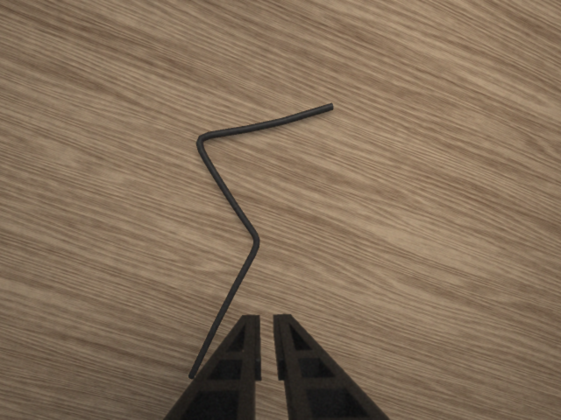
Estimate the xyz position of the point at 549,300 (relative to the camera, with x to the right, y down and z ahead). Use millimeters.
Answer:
(218, 74, 241)

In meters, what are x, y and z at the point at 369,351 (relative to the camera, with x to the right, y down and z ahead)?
(0.070, 0.114, 0.224)

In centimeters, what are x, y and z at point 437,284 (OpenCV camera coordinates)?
(12.2, 5.9, 22.4)

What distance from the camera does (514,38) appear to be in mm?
206

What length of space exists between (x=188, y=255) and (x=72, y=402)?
147 millimetres

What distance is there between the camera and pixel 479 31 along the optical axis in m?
0.202

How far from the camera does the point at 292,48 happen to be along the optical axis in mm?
184

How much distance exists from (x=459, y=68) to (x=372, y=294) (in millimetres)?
176

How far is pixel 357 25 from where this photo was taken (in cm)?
18.9

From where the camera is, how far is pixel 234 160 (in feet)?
0.617

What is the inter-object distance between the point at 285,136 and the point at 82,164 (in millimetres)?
141

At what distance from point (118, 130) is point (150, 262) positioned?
9.5 centimetres

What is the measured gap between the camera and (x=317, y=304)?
8.33 inches

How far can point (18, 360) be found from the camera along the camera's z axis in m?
0.183

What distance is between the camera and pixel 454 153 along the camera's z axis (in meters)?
0.211

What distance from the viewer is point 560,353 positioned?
24.9cm
